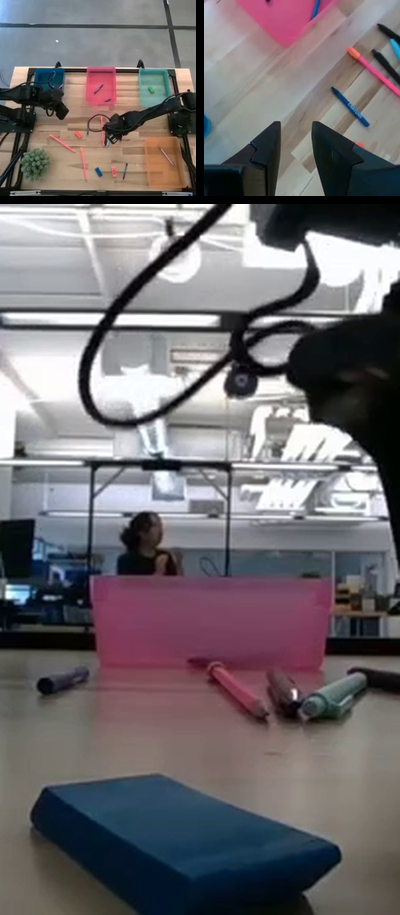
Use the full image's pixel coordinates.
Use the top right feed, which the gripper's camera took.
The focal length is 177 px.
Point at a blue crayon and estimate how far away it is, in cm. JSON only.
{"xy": [350, 106], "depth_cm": 29.5}
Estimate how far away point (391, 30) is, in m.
0.332
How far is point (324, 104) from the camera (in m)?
0.292
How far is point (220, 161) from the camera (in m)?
0.253
